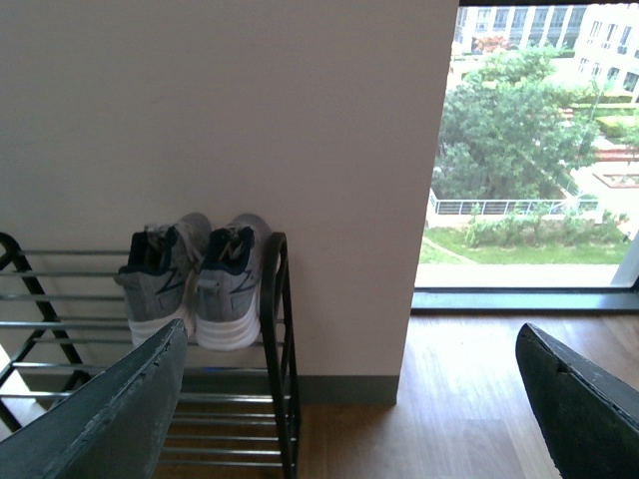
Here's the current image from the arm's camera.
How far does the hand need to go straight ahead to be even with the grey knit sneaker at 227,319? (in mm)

280

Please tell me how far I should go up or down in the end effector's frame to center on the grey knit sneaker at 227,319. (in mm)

down 238

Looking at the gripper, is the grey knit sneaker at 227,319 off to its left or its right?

left

